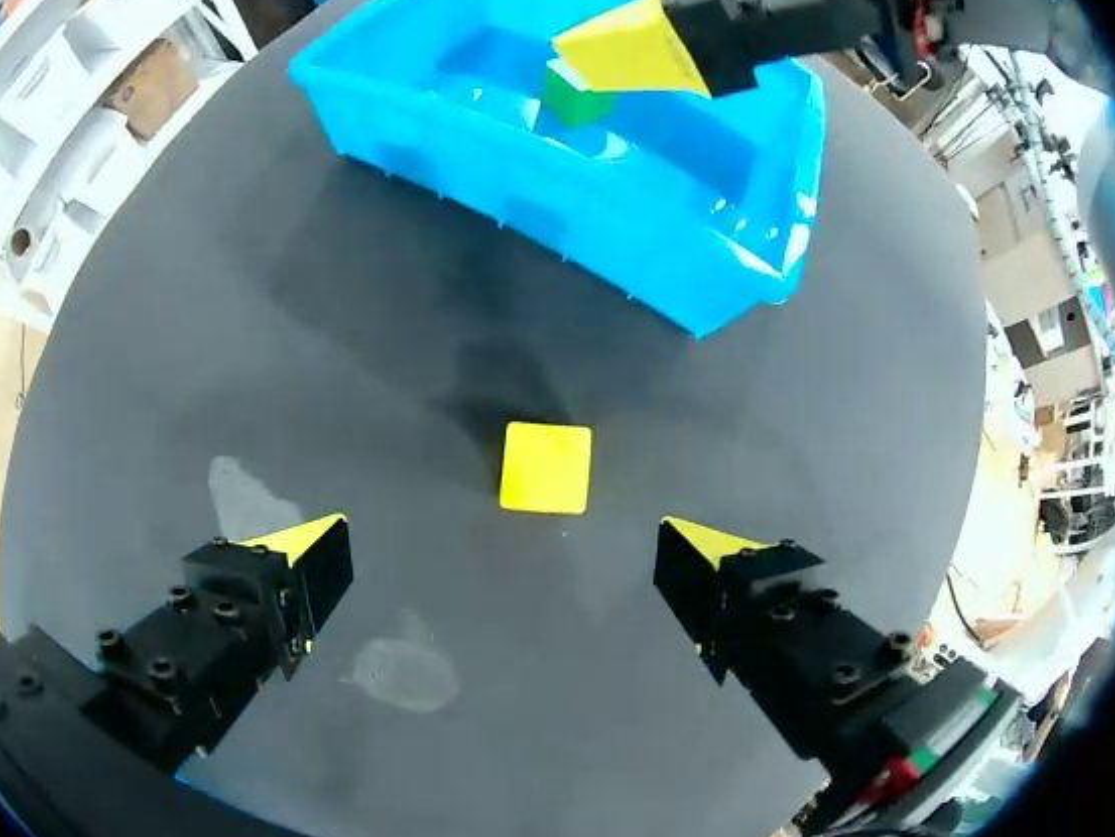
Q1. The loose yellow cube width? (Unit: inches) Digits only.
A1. 1.2

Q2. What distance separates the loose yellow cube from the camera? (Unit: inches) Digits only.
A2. 5.7

